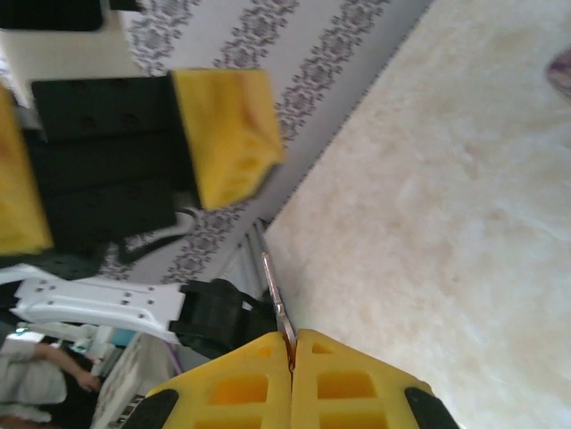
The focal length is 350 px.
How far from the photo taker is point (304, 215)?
599 millimetres

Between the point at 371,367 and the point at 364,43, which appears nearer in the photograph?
the point at 371,367

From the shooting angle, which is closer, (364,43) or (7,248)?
(7,248)

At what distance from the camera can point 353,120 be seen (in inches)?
23.95

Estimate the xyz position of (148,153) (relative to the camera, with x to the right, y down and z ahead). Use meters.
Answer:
(-0.060, -0.029, 0.154)

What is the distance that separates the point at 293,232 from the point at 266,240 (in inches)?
3.67

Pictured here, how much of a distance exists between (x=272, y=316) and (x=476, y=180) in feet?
1.017

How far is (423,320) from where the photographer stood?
0.327 meters

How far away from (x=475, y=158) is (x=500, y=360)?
0.653ft

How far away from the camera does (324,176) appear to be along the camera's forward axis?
60.5 centimetres

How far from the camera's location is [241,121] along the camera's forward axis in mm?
104

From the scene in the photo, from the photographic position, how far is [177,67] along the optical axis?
595 mm

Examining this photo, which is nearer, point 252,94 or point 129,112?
point 252,94

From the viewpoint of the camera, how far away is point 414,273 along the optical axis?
0.360 meters

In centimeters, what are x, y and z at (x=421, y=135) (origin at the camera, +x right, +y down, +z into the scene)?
(17.3, -10.6, 44.6)

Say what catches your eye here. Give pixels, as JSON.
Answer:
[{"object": "key", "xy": [275, 296]}]

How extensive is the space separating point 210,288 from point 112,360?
102.1cm

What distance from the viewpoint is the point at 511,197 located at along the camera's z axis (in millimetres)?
310
